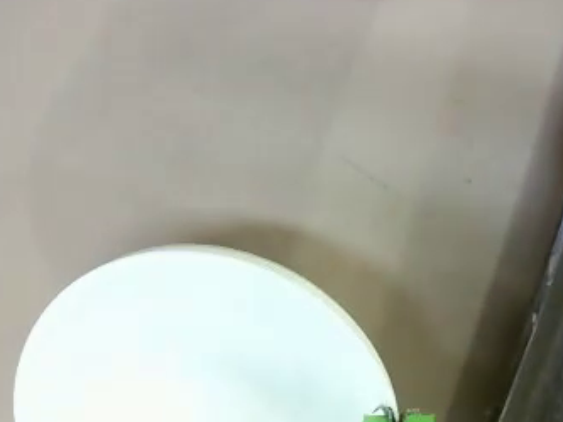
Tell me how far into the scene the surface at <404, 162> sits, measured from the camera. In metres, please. The surface at <404, 162> sits about 0.181 m away.
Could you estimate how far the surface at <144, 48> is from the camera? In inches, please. Depth: 7.6 in.
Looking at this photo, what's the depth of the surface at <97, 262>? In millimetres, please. Maybe 208 mm.
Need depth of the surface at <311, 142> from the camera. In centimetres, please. 18.6 cm, roughly.
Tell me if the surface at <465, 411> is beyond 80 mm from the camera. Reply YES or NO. YES
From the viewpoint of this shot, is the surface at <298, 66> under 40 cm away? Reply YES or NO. YES
